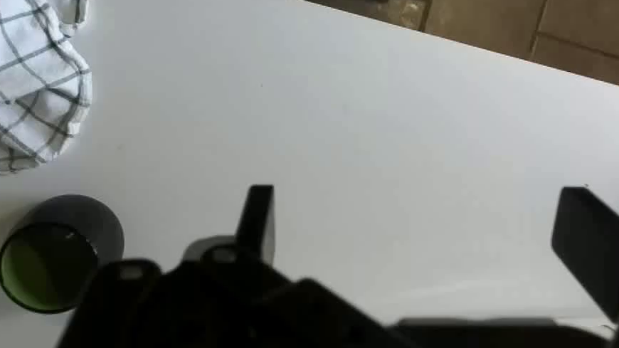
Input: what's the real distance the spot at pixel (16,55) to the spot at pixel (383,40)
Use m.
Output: 0.378 metres
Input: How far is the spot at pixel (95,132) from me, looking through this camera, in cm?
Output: 55.6 centimetres
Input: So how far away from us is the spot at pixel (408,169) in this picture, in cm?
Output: 60.7 centimetres
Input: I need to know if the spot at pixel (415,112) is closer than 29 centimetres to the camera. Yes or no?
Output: No
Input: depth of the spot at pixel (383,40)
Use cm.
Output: 57.6 centimetres
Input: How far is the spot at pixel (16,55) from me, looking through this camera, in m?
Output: 0.507 metres
